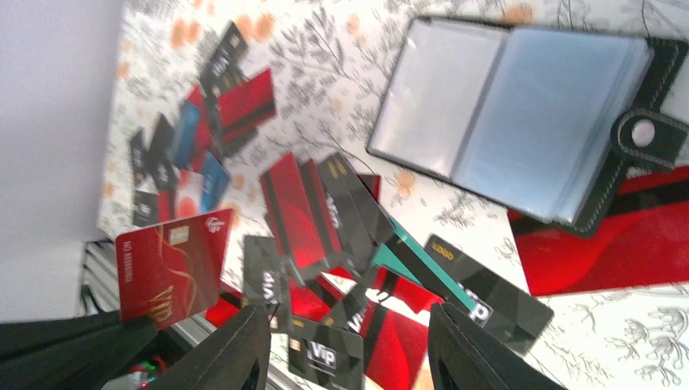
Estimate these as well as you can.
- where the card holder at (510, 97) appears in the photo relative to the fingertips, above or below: Above.
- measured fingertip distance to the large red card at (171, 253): 12 centimeters.
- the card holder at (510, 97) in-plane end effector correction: 9 centimeters right, 4 centimeters up.
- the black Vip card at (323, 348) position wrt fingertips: 2 centimeters left, 17 centimeters down, 14 centimeters forward.
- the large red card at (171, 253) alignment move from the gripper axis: 9 centimeters left, 3 centimeters down.
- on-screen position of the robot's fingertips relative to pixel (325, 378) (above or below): Above.
